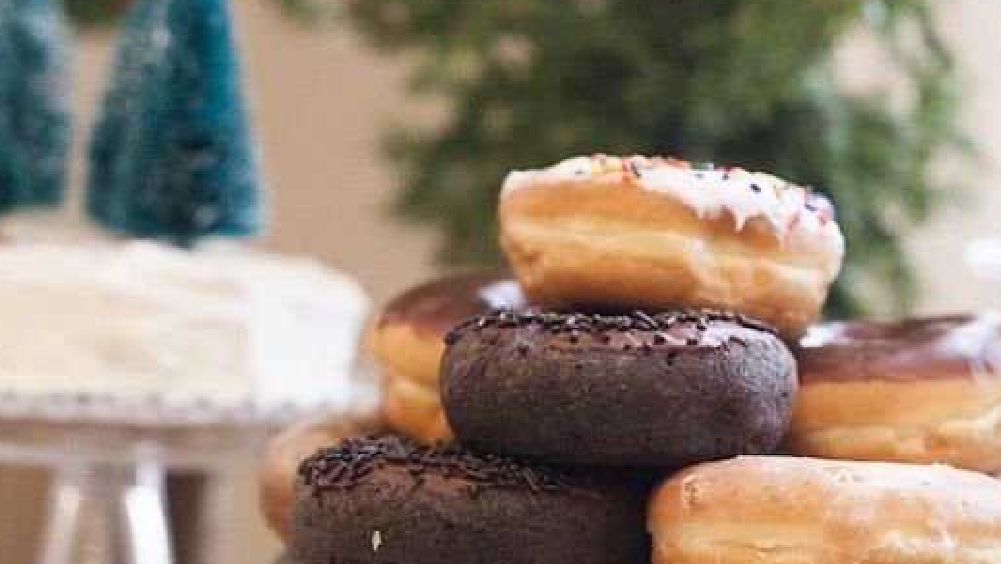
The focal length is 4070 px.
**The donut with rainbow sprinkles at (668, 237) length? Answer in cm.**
around 8.1 cm

